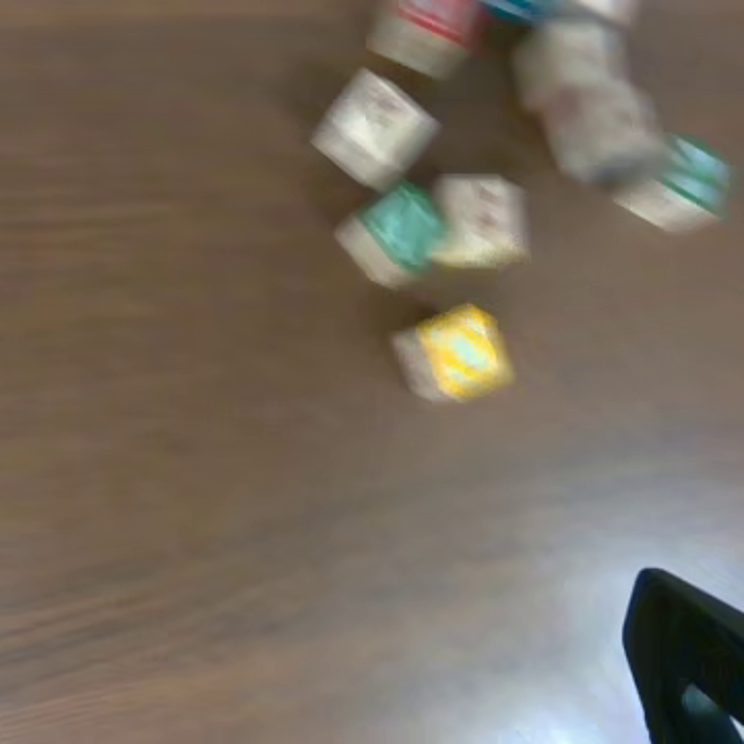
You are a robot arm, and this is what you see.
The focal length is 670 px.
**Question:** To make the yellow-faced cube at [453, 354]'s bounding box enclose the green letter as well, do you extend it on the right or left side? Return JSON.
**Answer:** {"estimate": "right"}

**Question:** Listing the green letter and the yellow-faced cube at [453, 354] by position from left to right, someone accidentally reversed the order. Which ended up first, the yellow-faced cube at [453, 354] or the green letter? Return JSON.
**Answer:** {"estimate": "the green letter"}

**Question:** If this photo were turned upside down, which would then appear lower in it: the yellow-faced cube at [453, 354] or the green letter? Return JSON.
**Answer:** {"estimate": "the green letter"}

